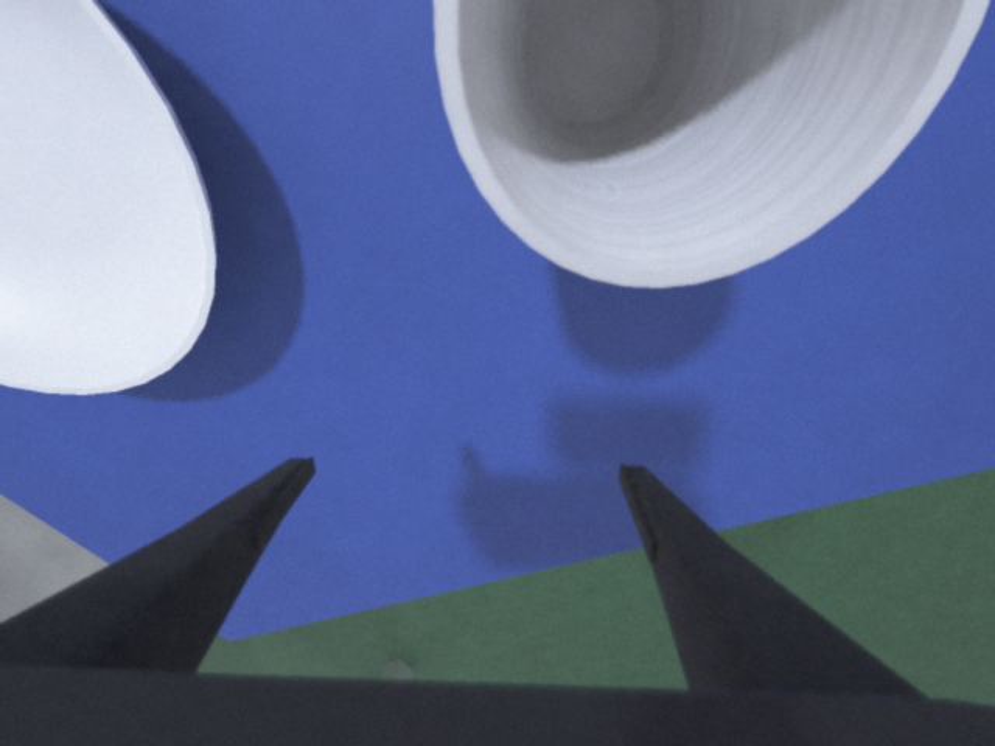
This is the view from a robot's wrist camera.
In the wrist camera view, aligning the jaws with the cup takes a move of 55 millimetres to the right and 80 millimetres up.
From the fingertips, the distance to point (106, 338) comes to 184 millimetres.
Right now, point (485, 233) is 108 millimetres from the gripper tips.
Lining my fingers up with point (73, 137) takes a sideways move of 147 millimetres to the left.
